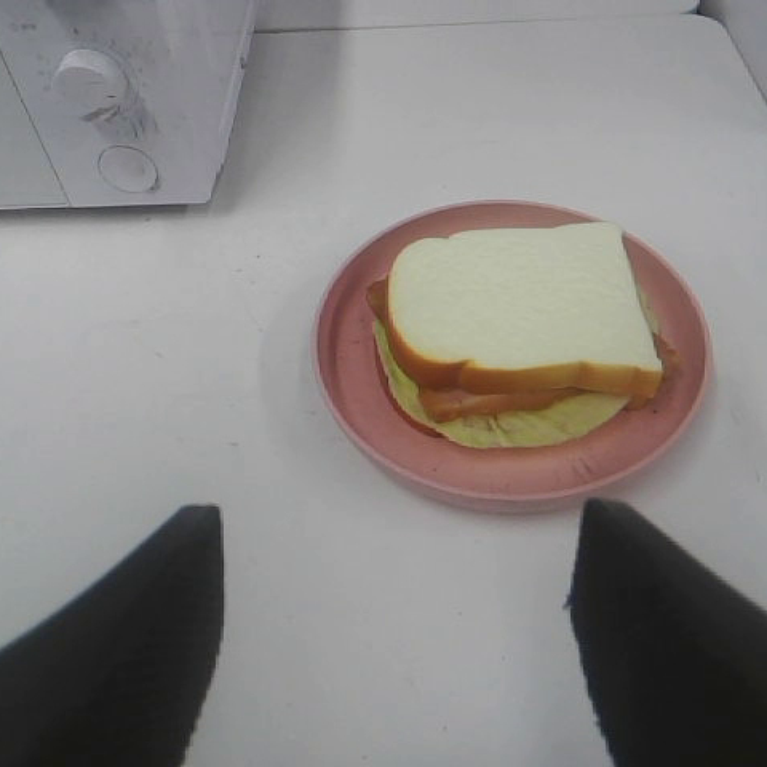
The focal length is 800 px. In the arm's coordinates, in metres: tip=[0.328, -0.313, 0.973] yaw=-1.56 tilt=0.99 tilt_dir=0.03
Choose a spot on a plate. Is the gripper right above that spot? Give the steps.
Plate: at (352, 385)
Spot straight below the gripper: below the picture
Offset right in the picture ~ -0.027 m
Offset up in the picture ~ 0.195 m
Picture right, in the arm's axes = (cos(yaw), sin(yaw)) = (cos(-1.56), sin(-1.56)) = (0.011, -1.000)
Picture up, in the arm's axes = (-sin(yaw), cos(yaw)) = (1.000, 0.011)
Move = offset right * picture right + offset up * picture up = -0.027 * (0.011, -1.000) + 0.195 * (1.000, 0.011) = (0.195, 0.029) m
New position = tip + move = (0.328, -0.313) + (0.195, 0.029) = (0.523, -0.284) m
Distance to move = sqrt(0.195**2 + 0.029**2) = 0.197 m
Lined up (within 0.02 m)? 0.197 >= 0.02, so no
